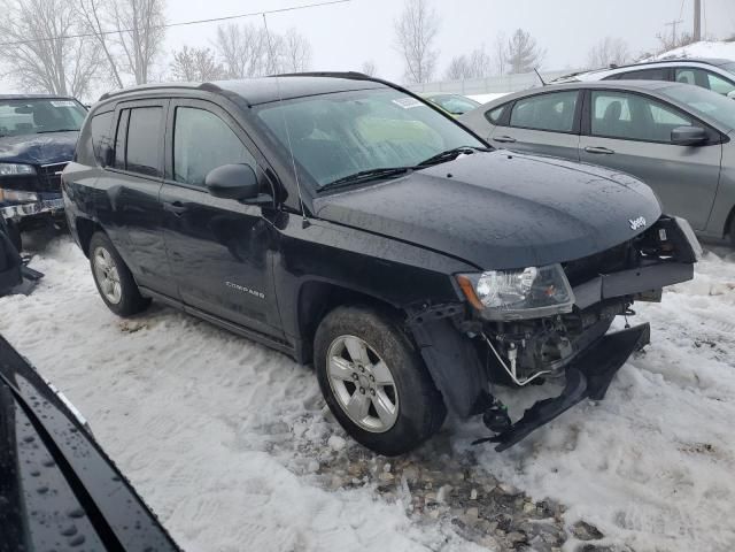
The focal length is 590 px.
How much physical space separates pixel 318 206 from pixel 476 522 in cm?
164

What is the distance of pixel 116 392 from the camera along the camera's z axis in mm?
3891

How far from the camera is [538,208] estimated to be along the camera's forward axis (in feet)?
8.82

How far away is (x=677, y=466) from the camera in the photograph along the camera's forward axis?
271cm

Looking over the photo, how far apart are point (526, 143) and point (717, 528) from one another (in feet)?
14.7

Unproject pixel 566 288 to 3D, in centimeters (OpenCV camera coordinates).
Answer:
(83, 5, 247)

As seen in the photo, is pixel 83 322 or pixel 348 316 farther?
pixel 83 322

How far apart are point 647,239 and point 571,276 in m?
0.77

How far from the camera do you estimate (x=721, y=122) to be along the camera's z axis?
515 cm

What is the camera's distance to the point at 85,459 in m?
1.56

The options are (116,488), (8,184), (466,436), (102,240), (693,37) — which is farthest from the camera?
(693,37)

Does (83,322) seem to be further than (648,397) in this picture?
Yes

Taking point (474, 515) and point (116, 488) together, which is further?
point (474, 515)

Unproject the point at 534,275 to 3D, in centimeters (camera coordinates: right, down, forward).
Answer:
(69, 0, 245)

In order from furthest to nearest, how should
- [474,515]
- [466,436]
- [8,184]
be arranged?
[8,184] → [466,436] → [474,515]

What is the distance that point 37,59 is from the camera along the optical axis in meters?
53.9

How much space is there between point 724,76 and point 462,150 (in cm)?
609

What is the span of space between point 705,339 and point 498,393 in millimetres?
1540

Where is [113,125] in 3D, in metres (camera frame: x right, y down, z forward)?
(-1.97, -1.16, 4.55)

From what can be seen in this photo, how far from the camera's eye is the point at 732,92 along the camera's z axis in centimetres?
716

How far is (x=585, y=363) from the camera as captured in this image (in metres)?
3.15

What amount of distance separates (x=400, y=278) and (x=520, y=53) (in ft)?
259

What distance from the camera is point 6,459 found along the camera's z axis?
1.44 m
